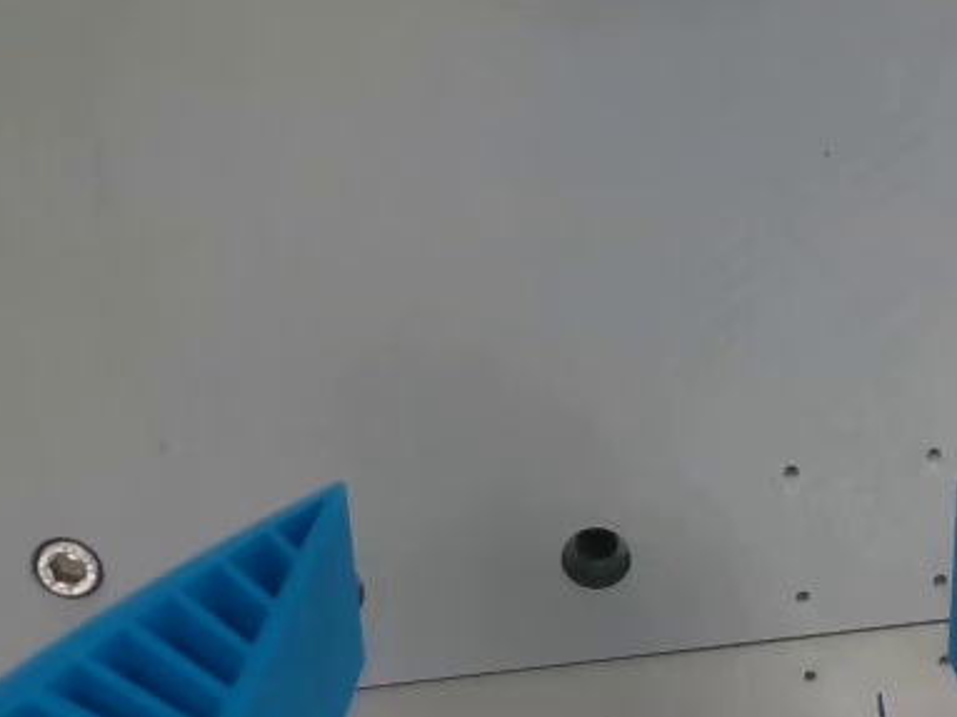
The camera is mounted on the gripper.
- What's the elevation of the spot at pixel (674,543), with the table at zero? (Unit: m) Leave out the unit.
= 0.000
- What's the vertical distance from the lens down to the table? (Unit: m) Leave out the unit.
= 0.352
